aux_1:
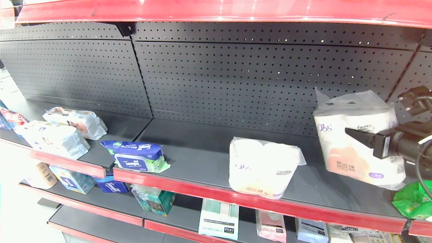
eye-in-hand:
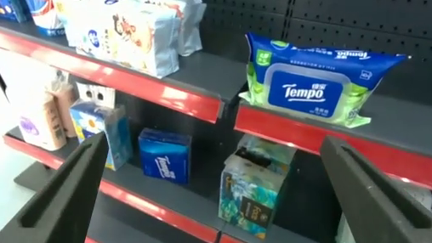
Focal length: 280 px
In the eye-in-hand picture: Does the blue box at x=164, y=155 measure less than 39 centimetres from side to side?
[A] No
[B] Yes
[B] Yes
